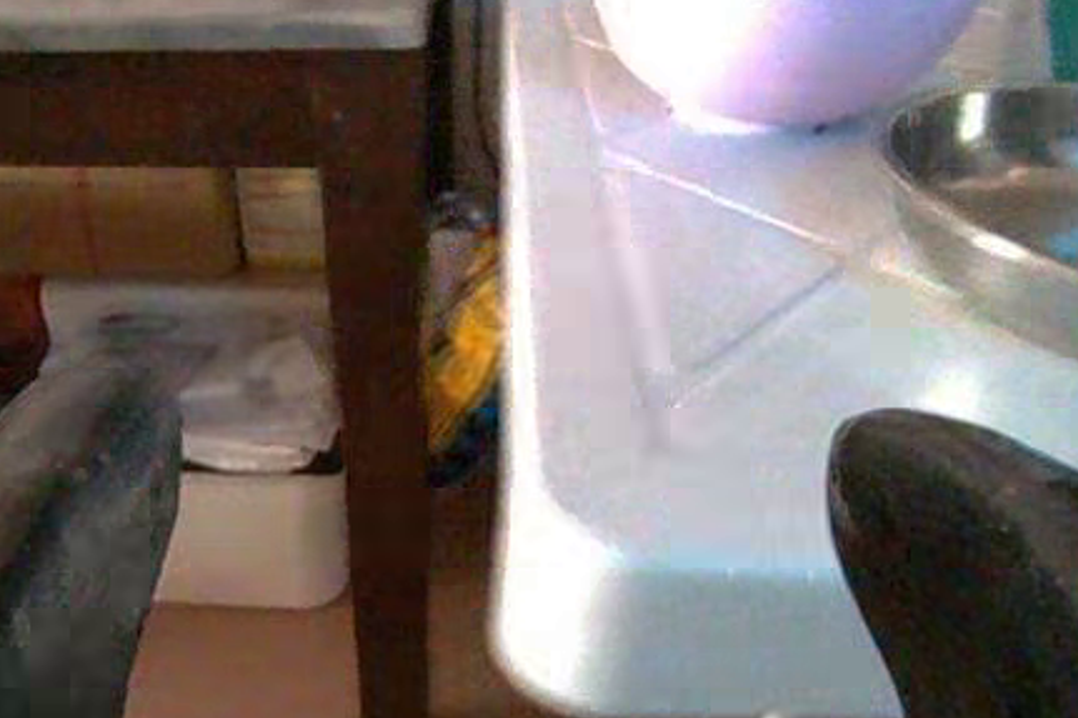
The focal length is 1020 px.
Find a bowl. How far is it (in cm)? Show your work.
Pixel: (796, 6)
Opposite edges: (601, 21), (966, 21)
Size in the image = 966 - 601 = 365 px
Real size ~ 12.2 cm
Distance = focal length * real size / size in the image = 1020 * 12.2 / 365 = 34.1 cm
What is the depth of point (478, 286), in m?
0.951
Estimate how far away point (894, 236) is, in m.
0.290
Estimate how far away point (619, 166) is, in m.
0.348
